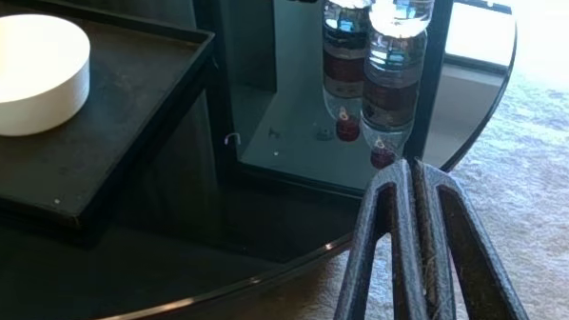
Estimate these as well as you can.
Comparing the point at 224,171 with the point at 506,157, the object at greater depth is the point at 506,157.
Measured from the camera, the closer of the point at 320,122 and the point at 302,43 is the point at 320,122.
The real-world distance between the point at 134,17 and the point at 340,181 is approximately 27.9 centimeters.
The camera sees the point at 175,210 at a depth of 46.3 centimeters.
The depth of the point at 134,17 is 62.2 centimeters.
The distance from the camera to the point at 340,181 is 48.1 centimeters.
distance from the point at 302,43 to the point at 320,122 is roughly 12.3 centimeters
